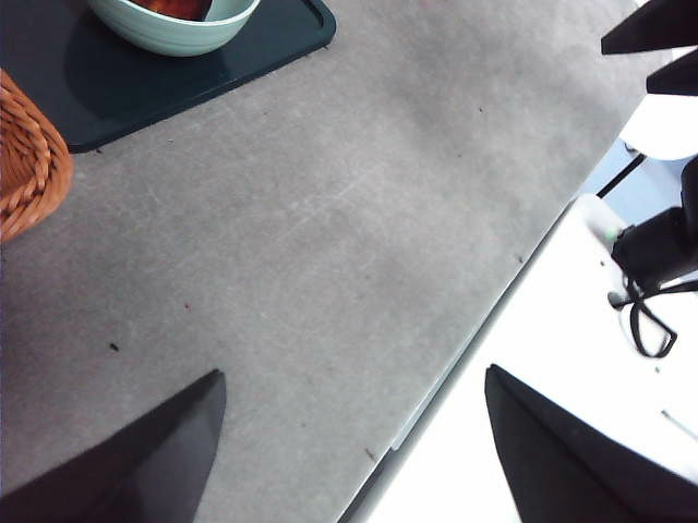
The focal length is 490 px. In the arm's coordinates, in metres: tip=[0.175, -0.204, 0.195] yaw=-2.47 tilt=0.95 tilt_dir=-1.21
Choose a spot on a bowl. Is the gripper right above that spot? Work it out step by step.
Bowl: at (176, 32)
Going straight down, the gripper lands at: (230, 472)
Offset right in the picture ≈ -0.075 m
Offset up in the picture ≈ 0.237 m
Picture right, in the arm's axes = (cos(yaw), sin(yaw)) = (cos(-2.47), sin(-2.47)) = (-0.783, -0.622)
Picture up, in the arm's axes = (-sin(yaw), cos(yaw)) = (0.622, -0.783)
Move = offset right × picture right + offset up × picture up = -0.075 × (-0.783, -0.622) + 0.237 × (0.622, -0.783) = (0.206, -0.139) m
Goal = tip + move = (0.175, -0.204) + (0.206, -0.139) = (0.381, -0.343) m
Length of the move = √(0.206² + (-0.139)²) = 0.249 m
Lined up (within 0.02 m)? 0.249 ≥ 0.02, so no
